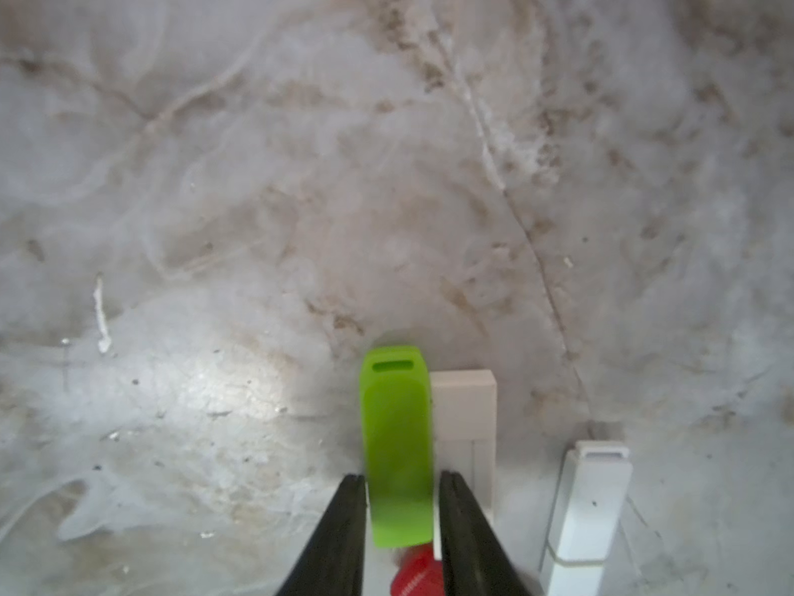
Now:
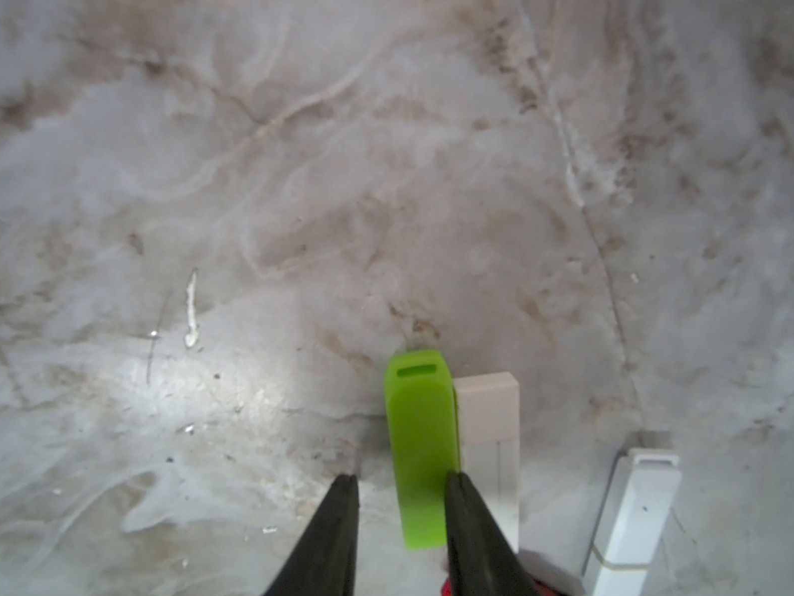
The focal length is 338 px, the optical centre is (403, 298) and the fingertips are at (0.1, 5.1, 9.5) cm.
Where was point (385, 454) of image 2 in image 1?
[319, 455]
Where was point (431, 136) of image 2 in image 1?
[332, 122]
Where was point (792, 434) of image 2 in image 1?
[756, 420]
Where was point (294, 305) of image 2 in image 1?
[206, 306]
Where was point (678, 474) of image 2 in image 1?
[629, 466]
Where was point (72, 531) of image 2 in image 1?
[8, 542]
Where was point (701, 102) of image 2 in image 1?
[626, 69]
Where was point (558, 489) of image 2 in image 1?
[507, 485]
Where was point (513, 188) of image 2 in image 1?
[426, 173]
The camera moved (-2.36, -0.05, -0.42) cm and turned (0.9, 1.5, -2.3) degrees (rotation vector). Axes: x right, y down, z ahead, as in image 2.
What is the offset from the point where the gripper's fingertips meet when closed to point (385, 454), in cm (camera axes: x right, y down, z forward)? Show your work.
Match in image 1: (319, 455)
Lens distortion: small
Without the rotation = (319, 455) rotated by (-0.9, -1.5, 2.3) degrees = (302, 459)
Parallax in x = 302 − 385 = -83 px
Pixels from centre = 302 − 403 = -101 px
Depth = (focal length × move right − pixels from centre × move ahead) ÷ parallax = (338 × (-2.36) − (-101) × (-0.42)) ÷ (-83) = (-797.68 − 42.42) ÷ (-83) = -840.1 ÷ (-83) = 10.1 cm
Right of the camera ≈ -0.6 cm
Down from the camera ≈ 4.3 cm
Offset = (right, down, depth) − fingertips = (-0.6, 4.3, 10.1) − (0.1, 5.1, 9.5) = (-0.7, -0.8, 0.6) cm
Between the fingers? maybe
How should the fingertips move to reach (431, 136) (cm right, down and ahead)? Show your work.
Match in image 1: (332, 122)
Lens distortion: small
Without the rotation = (332, 122) rotated by (-0.9, -1.5, 2.3) degrees = (330, 125)
Parallax in x = 330 − 431 = -101 px
Pixels from centre = 330 − 403 = -73 px
Depth = (focal length × move right − pixels from centre × move ahead) ÷ parallax = (338 × (-2.36) − (-73) × (-0.42)) ÷ (-101) = (-797.68 − 30.66) ÷ (-101) = -828.34 ÷ (-101) = 8.2 cm
Right of the camera ≈ 0.7 cm
Down from the camera ≈ -3.7 cm
Offset = (right, down, depth) − fingertips = (0.7, -3.7, 8.2) − (0.1, 5.1, 9.5) = (0.6, -8.8, -1.3) cm
Between the fingers? no
